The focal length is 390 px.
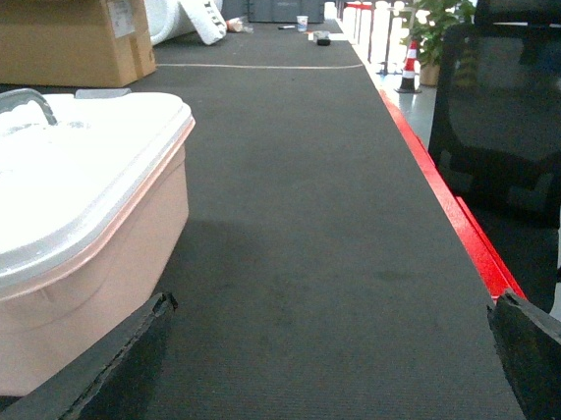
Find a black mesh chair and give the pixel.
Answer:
(519, 119)

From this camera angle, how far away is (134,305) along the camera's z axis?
351 mm

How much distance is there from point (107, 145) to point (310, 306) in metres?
0.241

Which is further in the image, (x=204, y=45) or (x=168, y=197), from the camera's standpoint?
(x=204, y=45)

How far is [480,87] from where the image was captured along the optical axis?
1196 mm

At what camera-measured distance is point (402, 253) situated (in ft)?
1.541

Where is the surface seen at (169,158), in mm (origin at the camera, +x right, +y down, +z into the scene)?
(-105, -49, 378)

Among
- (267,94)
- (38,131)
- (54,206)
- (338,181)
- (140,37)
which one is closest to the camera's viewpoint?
(54,206)

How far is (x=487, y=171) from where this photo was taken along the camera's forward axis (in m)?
1.241

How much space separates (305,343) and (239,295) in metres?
0.091

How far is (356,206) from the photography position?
571mm

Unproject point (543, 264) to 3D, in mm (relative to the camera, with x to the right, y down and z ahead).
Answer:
(695, 144, 1010)

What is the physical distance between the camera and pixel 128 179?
0.306 m

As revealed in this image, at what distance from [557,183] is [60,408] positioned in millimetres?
1353

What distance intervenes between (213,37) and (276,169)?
1428mm

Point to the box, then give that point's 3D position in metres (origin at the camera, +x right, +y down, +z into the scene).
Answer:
(83,277), at (-0.126, 0.043, 0.256)

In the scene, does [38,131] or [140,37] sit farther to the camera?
[140,37]

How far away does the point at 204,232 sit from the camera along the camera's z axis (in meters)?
0.515

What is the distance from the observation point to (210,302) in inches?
15.86
